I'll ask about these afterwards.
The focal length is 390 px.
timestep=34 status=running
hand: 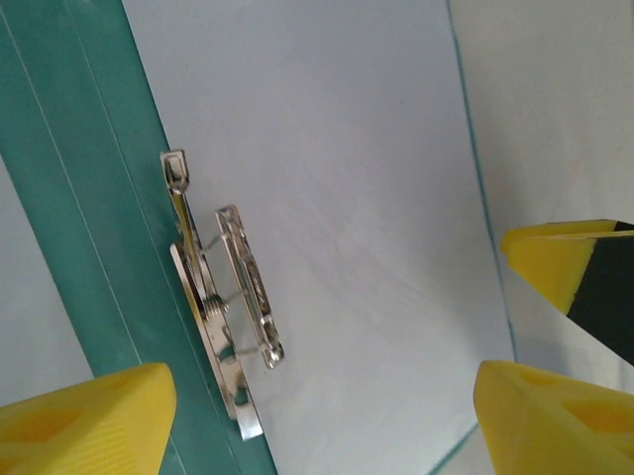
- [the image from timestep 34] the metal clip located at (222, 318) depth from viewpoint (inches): 6.7
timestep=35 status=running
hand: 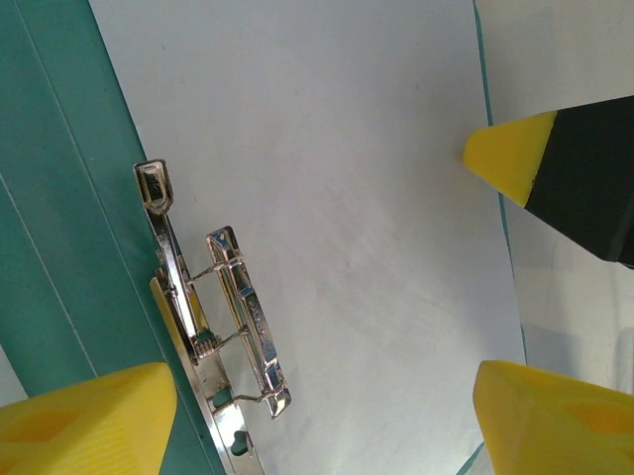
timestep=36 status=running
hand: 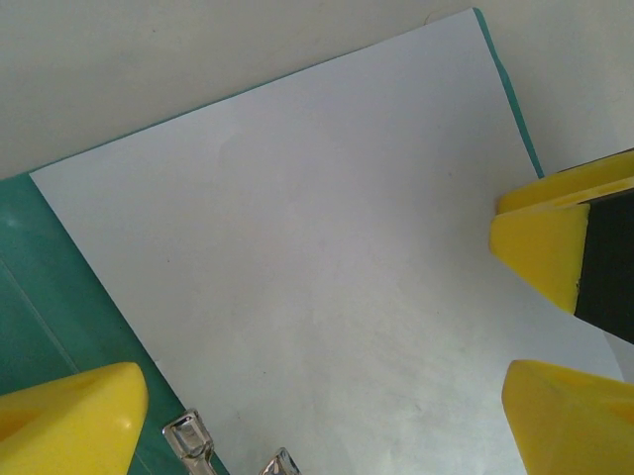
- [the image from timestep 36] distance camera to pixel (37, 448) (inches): 2.4
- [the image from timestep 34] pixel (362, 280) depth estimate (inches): 8.6
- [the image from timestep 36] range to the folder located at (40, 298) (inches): 3.8
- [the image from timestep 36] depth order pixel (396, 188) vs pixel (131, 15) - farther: pixel (396, 188)
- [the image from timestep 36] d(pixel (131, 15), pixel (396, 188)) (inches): 4.4
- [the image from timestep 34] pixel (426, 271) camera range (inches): 9.9
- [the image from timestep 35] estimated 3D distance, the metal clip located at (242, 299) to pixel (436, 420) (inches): 6.5
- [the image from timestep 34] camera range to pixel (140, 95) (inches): 6.0
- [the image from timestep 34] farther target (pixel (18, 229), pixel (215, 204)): pixel (215, 204)
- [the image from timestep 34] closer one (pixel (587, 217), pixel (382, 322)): pixel (382, 322)
